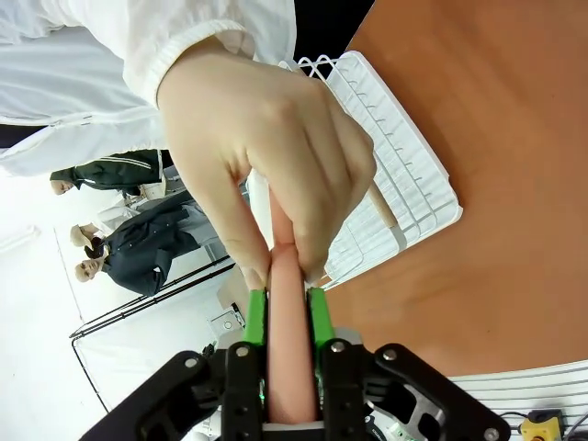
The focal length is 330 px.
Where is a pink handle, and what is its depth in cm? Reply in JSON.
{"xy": [287, 349], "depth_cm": 11.4}
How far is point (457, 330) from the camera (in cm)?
51.9
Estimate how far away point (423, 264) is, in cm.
54.7
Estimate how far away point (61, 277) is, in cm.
394.1
